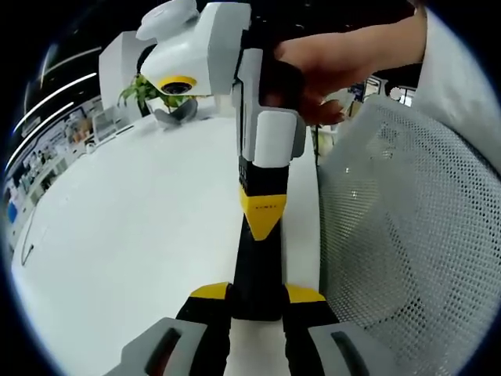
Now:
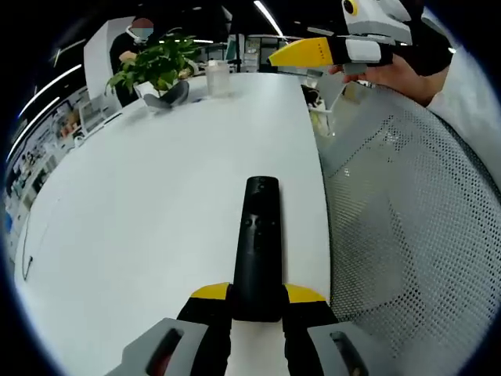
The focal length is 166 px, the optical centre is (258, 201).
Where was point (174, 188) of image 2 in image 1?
[177, 197]
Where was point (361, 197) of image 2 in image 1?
[357, 207]
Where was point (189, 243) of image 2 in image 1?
[185, 246]
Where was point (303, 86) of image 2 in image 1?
hidden
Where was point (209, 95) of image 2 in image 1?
[217, 114]
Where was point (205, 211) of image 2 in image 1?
[204, 218]
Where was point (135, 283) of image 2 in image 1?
[129, 280]
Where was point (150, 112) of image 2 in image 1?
[160, 127]
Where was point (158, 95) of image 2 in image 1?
[168, 111]
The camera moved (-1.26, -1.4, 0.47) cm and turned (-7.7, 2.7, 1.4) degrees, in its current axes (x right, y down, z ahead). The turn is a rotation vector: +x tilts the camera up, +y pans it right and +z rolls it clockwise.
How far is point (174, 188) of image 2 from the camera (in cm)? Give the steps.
Same point in image 1: (177, 197)
Lens distortion: too large to triangulate
Depth ≈ 20.0 cm
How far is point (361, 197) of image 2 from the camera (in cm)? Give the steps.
Same point in image 1: (357, 207)
Lens distortion: too large to triangulate
Depth ≈ 16.3 cm
